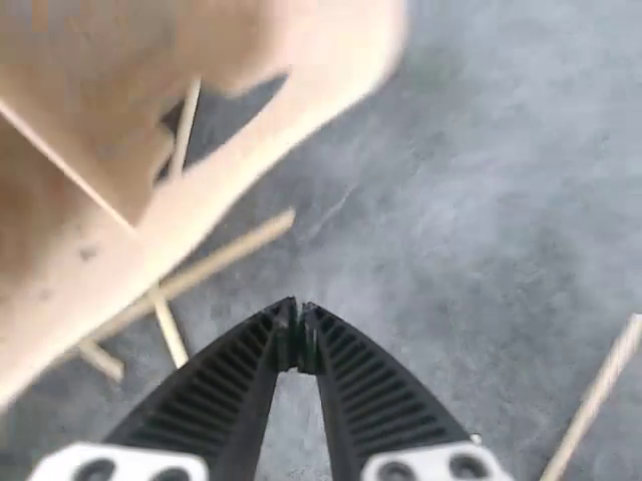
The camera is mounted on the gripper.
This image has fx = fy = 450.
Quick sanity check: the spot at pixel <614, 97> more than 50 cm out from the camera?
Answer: No
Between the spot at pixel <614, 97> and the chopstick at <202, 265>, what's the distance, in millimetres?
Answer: 234 mm
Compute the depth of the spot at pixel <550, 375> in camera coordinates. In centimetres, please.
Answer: 22.9 cm
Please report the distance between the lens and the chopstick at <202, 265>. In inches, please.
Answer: 8.5 in
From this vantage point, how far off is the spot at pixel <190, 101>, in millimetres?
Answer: 225 mm
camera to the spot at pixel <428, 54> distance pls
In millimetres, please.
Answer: 235 mm
